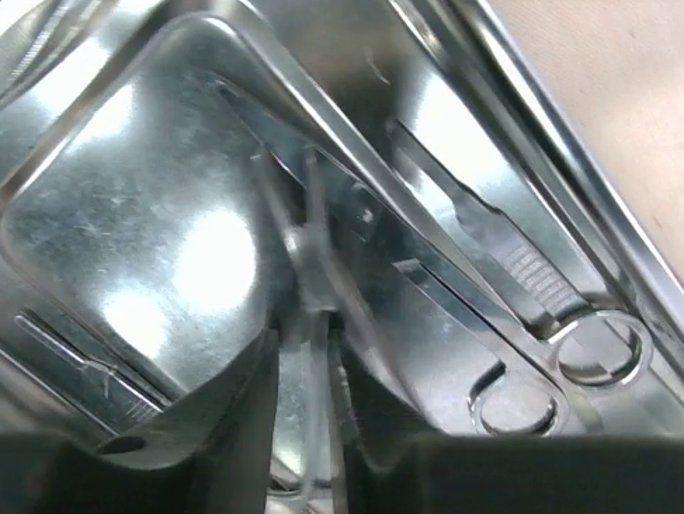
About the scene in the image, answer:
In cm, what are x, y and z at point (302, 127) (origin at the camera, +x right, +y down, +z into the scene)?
(-0.9, -3.0, 12.8)

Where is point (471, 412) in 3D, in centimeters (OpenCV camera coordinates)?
(3.8, 4.6, 16.2)

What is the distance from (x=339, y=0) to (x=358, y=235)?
2.11 inches

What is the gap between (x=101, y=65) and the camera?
0.124 metres

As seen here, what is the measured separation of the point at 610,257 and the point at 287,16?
0.097 m

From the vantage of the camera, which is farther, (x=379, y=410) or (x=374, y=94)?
(x=374, y=94)

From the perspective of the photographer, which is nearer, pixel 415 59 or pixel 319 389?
pixel 415 59

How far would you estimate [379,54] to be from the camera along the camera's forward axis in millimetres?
121

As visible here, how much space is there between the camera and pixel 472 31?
4.64 inches

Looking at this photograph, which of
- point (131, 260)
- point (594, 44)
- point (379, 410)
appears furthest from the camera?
point (131, 260)

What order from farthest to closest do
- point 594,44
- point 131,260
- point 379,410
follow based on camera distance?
1. point 131,260
2. point 594,44
3. point 379,410

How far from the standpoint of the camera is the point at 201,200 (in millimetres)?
136

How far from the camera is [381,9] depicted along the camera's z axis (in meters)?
0.117

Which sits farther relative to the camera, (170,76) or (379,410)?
(170,76)

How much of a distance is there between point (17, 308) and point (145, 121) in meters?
0.068

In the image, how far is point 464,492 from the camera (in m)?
0.031

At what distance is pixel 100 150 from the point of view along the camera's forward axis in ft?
0.433

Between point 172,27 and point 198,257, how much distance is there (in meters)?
0.056

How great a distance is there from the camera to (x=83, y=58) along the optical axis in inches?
4.84

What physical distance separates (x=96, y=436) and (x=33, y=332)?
1.57 inches

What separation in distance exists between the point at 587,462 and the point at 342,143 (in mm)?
105

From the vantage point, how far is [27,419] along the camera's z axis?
0.530 feet

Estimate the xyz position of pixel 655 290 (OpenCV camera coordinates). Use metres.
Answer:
(0.081, 0.009, 0.142)
